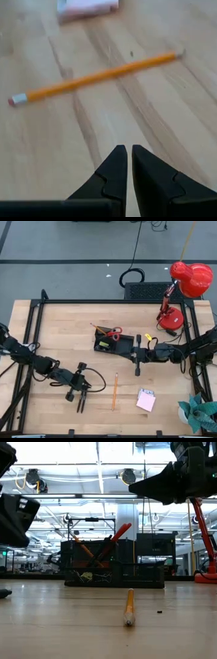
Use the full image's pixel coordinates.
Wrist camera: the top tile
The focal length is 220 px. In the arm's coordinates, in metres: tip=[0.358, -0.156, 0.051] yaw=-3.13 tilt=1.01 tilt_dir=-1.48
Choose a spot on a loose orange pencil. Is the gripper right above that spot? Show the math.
Loose orange pencil: pixel (99, 76)
Spot straight below the gripper: (130, 189)
Error right in the picture ≈ -0.025 m
Error up in the picture ≈ 0.113 m
Picture right, in the arm's axes = (cos(yaw), sin(yaw)) = (cos(-3.13), sin(-3.13)) = (-1.000, -0.012)
Picture up, in the arm's axes = (-sin(yaw), cos(yaw)) = (0.012, -1.000)
Move = error right * picture right + error up * picture up = -0.025 * (-1.000, -0.012) + 0.113 * (0.012, -1.000) = (0.026, -0.113) m
New position = tip + move = (0.358, -0.156) + (0.026, -0.113) = (0.384, -0.269) m
Distance to move = sqrt(0.026^2 + (-0.113)^2) = 0.116 m
Lined up (within 0.02 m)? 0.116 >= 0.02, so no
